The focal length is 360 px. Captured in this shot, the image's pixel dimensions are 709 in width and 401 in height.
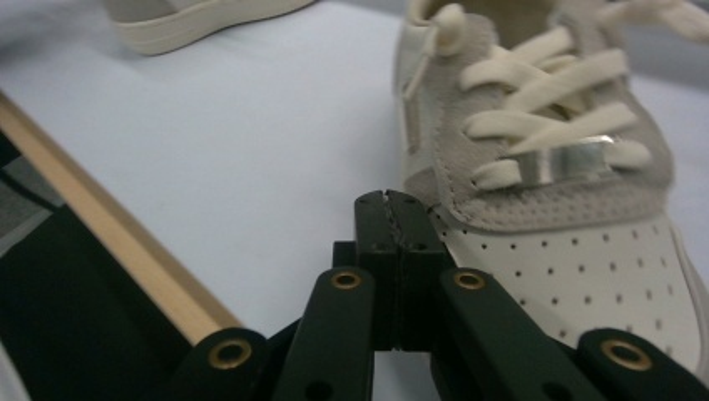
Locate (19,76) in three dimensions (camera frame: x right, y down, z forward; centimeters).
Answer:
(-24.0, -8.9, 25.9)

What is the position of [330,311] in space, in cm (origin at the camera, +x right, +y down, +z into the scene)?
(-0.4, 1.9, 6.2)

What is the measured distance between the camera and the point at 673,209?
0.419 ft

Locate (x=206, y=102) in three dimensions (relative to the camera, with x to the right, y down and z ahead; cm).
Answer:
(-8.3, -5.5, 20.5)

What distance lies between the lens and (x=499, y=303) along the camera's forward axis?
6.3cm

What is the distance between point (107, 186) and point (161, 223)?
0.045 m

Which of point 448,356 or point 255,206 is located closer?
point 448,356

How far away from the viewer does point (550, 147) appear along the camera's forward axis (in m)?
0.098

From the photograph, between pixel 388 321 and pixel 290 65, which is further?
pixel 290 65

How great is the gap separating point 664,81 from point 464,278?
0.550 feet

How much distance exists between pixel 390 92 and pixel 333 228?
0.084 meters

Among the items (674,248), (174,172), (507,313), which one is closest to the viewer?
(507,313)

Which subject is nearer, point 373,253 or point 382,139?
point 373,253

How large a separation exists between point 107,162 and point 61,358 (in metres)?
0.096

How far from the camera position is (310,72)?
208 mm

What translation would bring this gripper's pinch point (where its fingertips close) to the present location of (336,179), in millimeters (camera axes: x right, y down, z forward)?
(-16, -15, 46)

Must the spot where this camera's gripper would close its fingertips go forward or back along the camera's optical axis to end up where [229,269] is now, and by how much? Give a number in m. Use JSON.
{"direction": "forward", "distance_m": 0.027}

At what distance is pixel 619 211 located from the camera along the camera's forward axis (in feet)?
0.315

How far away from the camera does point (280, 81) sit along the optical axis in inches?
8.15

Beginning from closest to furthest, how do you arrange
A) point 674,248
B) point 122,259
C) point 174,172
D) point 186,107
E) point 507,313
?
1. point 507,313
2. point 674,248
3. point 122,259
4. point 174,172
5. point 186,107

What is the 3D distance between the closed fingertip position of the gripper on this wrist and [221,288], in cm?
6.8

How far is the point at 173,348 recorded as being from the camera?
131 millimetres

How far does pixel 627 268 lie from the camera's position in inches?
3.61

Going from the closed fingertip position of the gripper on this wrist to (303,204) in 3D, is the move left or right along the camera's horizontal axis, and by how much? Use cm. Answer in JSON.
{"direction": "left", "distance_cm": 3.0}

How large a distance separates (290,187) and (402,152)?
0.193 ft

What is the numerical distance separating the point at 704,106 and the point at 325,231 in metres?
0.168

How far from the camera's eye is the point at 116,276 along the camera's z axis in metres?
0.152
